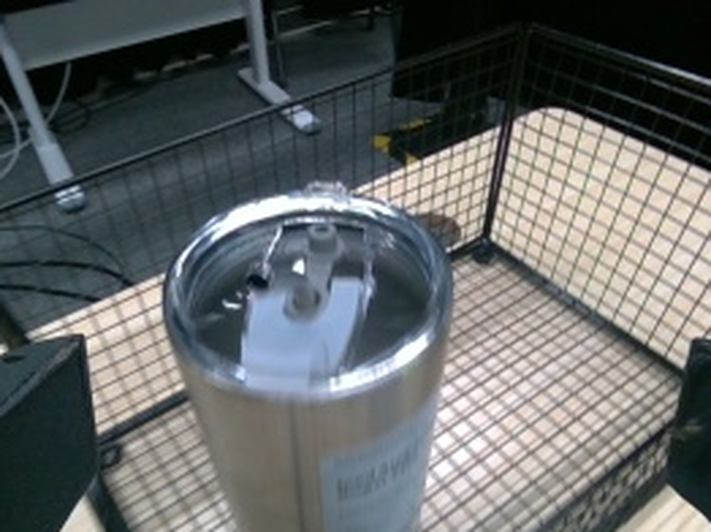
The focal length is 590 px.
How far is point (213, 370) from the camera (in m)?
0.156
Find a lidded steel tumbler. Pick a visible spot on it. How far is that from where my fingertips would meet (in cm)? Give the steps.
Where the fingertips would meet: pixel (378, 365), depth ≈ 11.4 cm
Lidded steel tumbler: pixel (318, 408), depth ≈ 15.2 cm
Forward = object depth - fingertip depth = 15.2 - 11.4 = 3.8 cm
Right of the fingertips ≈ -1.2 cm
Down from the fingertips ≈ 1.4 cm
Distance = √(forward² + right² + down²) = √(3.8² + (-1.2)² + 1.4²) = 4.2 cm
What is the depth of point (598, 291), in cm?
42.4
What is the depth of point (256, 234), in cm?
19.8
